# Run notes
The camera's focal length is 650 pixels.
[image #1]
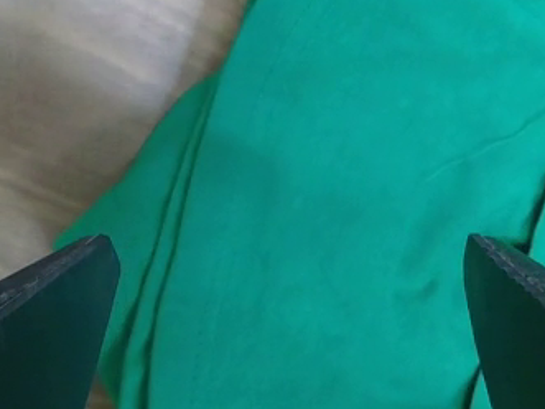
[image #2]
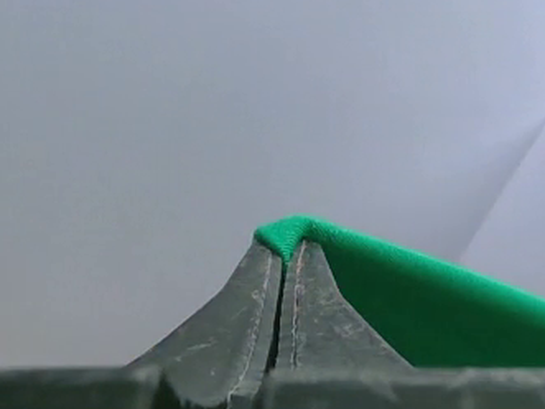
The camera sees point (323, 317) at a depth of 9.6 cm.
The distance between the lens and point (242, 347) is 8.5 cm.
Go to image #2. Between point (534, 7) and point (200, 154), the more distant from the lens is point (534, 7).
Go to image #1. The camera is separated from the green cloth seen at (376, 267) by 22.5 cm.
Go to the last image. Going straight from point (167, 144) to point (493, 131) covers 50.7 cm.
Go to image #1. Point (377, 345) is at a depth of 23.2 cm.
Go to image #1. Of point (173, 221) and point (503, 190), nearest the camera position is point (173, 221).
